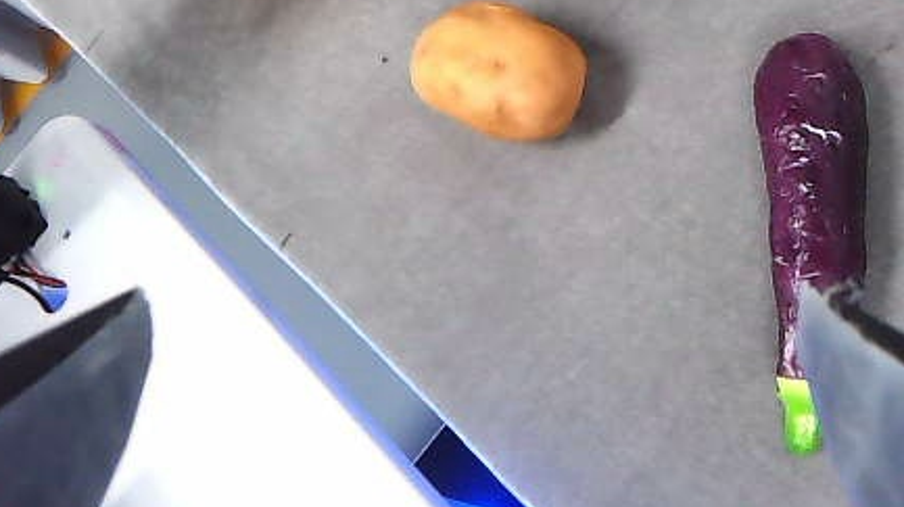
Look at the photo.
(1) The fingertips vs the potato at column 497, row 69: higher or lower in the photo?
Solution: lower
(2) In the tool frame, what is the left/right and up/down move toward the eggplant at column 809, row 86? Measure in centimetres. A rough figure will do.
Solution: right by 13 centimetres, down by 5 centimetres
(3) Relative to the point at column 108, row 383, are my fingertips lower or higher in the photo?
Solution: higher
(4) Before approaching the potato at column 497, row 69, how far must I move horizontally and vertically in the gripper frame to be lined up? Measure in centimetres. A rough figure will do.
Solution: right by 1 centimetre, down by 6 centimetres
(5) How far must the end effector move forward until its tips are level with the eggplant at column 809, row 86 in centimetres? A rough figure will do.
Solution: 25 centimetres
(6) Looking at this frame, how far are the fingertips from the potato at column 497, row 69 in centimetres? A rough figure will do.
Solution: 30 centimetres
